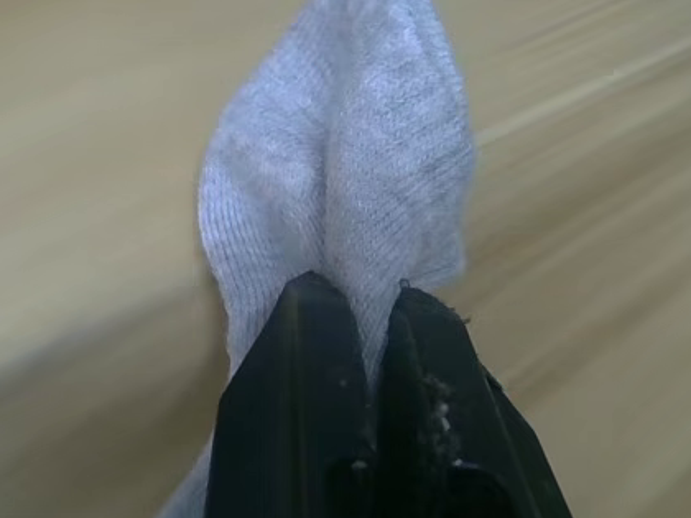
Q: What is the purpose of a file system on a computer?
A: A file system organises how data is stored and retrieved on a storage device.
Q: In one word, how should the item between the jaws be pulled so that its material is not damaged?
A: Gently
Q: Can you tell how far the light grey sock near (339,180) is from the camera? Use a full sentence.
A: The range from the camera to the light grey sock near (339,180) is 3.5 inches.
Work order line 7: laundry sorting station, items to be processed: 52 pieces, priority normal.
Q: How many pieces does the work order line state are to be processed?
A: The work order line states that 52 pieces are to be processed.
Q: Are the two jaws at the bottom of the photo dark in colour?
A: Yes, they are.
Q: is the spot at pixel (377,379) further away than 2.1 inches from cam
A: Yep
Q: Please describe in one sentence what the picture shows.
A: A black two-jawed gripper is positioned at a light grey knitted item resembling a sock, with a light brown, streaked surface behind it.
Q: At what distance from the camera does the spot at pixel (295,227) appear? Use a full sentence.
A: The estimated depth of the spot at pixel (295,227) from the camera is 3.8 inches.
